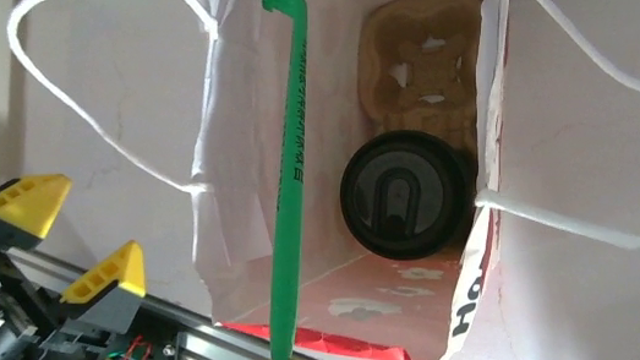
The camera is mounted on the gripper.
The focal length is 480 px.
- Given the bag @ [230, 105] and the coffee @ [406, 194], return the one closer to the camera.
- the bag
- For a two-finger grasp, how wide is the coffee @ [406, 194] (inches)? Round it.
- about 3 in
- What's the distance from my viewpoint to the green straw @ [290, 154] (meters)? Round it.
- about 0.12 m
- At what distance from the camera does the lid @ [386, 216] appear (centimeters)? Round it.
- about 33 cm
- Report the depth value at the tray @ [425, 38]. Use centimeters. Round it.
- about 41 cm
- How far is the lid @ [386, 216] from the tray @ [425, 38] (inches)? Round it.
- about 7 in
